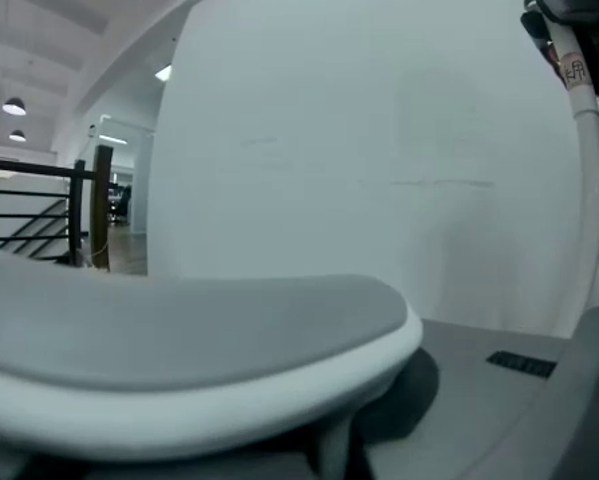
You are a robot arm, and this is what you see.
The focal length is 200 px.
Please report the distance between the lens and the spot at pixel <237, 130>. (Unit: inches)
25 in.
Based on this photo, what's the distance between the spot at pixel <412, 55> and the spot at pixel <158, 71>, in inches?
151 in.
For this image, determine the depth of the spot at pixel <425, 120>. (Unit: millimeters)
422 mm.
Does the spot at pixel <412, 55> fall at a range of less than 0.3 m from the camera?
No.
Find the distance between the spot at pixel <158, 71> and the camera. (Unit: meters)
2.18 m.
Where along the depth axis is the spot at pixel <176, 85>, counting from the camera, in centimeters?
76 cm.
